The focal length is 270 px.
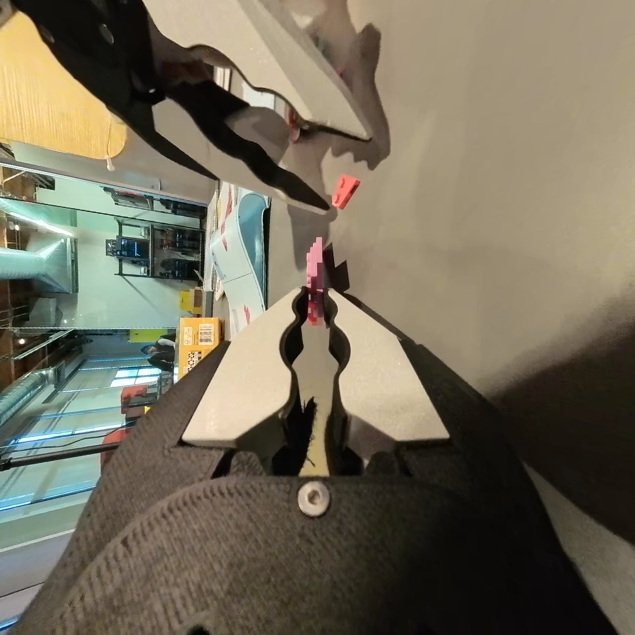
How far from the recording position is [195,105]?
0.131 metres

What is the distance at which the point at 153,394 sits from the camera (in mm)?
4623

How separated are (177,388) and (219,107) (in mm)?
152

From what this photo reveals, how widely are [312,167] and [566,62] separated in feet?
0.452

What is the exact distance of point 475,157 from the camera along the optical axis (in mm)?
85

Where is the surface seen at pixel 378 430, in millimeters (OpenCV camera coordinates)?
(15, 28, 66)

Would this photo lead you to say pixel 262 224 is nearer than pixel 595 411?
No

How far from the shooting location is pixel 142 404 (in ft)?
14.190

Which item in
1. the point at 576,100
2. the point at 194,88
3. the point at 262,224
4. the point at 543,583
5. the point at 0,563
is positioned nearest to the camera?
the point at 543,583

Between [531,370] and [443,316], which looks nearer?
[531,370]

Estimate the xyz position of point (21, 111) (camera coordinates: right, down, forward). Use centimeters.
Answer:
(-45.3, -31.5, 40.8)

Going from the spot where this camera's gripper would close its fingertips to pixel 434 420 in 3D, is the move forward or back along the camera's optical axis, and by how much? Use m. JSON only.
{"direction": "back", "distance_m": 0.083}

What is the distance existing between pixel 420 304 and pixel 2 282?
6.258m

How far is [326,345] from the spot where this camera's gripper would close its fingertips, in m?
0.033

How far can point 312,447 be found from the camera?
0.171m

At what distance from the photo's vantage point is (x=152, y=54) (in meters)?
0.127

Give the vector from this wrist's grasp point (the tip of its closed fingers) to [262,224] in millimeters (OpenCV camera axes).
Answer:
(-51, -71, 94)

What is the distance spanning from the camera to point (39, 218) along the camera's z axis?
4.225 m

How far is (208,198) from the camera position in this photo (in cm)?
408.0

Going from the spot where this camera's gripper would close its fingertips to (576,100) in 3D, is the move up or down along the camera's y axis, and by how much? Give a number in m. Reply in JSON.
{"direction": "up", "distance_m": 0.037}

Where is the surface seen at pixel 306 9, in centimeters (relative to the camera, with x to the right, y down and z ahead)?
(-0.8, -21.9, 19.0)

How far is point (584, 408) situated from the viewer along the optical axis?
0.203 ft

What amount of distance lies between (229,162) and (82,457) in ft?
18.068

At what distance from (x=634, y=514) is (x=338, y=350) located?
0.082 metres

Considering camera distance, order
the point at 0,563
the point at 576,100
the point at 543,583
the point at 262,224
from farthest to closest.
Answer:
the point at 0,563 → the point at 262,224 → the point at 576,100 → the point at 543,583
